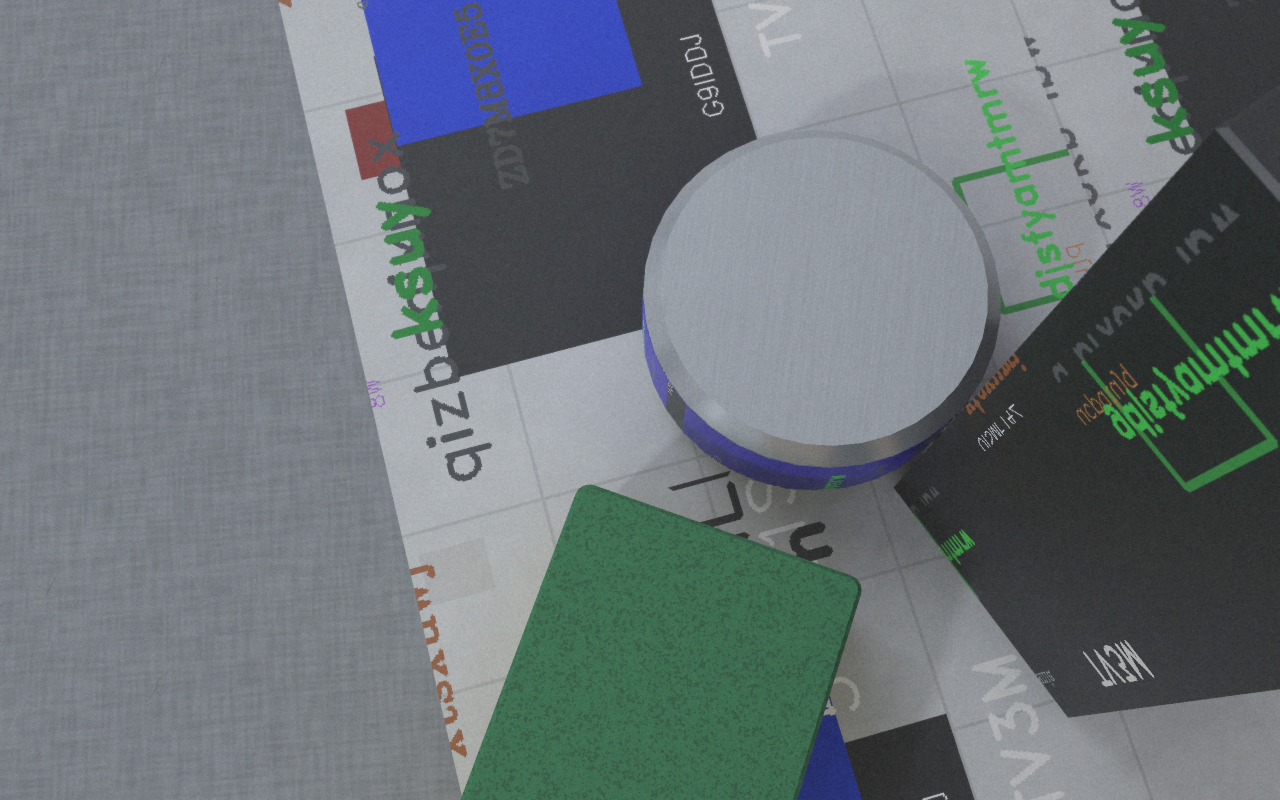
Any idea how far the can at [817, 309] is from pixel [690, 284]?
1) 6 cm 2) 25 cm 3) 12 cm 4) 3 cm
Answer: 4
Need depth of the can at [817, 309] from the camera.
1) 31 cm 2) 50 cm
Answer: 1
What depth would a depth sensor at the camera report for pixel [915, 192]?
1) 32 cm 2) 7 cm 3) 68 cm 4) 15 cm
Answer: 1
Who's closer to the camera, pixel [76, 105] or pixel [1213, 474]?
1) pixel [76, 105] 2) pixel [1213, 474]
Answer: 2
